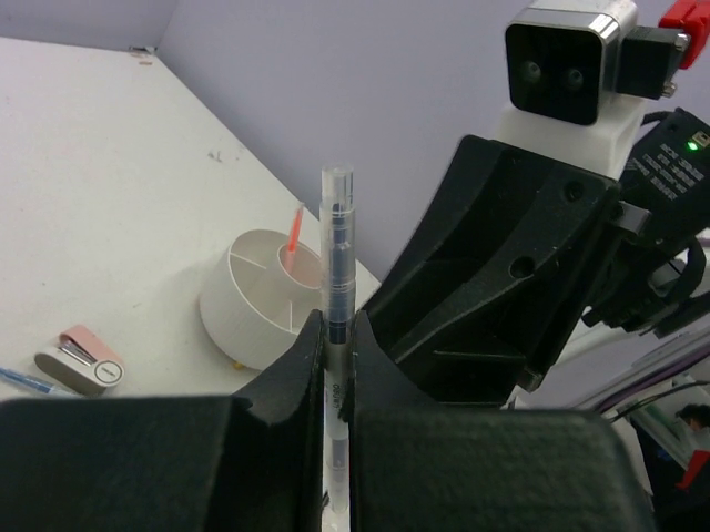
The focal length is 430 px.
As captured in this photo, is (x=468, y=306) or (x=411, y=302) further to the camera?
(x=411, y=302)

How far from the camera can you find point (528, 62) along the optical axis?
171mm

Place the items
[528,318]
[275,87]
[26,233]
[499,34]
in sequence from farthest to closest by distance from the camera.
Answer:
[275,87], [499,34], [26,233], [528,318]

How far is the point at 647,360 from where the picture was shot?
0.672 meters

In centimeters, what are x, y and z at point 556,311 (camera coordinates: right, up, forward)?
(8.0, -1.8, 17.8)

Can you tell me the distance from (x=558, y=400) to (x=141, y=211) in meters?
0.719

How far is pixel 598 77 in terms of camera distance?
0.156 m

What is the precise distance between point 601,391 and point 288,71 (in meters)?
0.766

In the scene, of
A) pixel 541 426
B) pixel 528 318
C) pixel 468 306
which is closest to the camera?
pixel 541 426

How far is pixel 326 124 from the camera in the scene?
77.0cm

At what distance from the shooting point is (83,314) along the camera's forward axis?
0.403 meters

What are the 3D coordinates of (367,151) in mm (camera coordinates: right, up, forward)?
(10, 207, 758)

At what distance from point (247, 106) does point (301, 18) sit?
0.608ft

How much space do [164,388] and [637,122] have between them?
41.6cm

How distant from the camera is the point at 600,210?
0.154 meters

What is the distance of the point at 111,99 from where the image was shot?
0.635 m

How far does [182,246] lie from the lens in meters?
0.537

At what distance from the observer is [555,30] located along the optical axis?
15.5 cm

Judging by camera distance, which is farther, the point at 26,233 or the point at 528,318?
the point at 26,233

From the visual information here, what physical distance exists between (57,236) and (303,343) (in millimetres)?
441

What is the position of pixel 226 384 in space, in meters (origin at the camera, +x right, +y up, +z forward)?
(-0.141, -0.120, 0.451)

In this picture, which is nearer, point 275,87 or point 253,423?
point 253,423

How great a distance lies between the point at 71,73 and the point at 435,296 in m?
0.688
